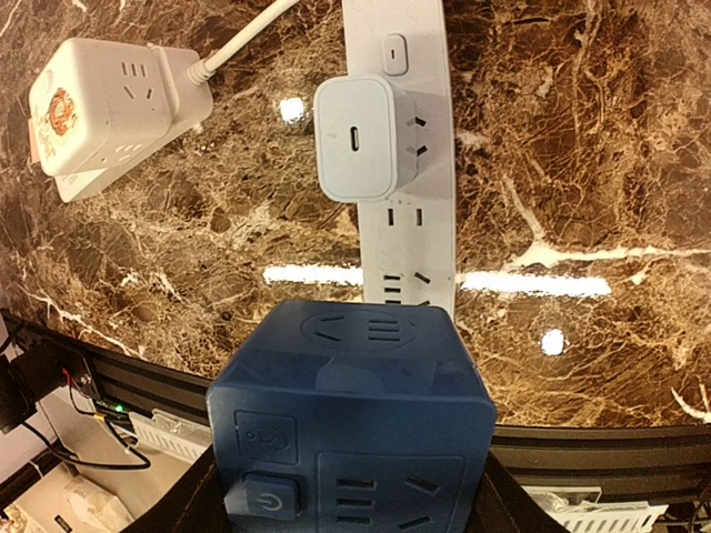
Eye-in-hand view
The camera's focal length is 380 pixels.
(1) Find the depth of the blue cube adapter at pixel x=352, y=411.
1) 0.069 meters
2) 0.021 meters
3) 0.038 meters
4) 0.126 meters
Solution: 1
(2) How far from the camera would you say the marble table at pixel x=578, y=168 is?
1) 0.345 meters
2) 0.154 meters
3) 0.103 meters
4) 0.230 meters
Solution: 2
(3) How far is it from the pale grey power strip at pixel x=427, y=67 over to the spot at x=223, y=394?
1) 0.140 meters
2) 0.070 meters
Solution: 1
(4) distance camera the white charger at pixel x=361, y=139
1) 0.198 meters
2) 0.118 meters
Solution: 2
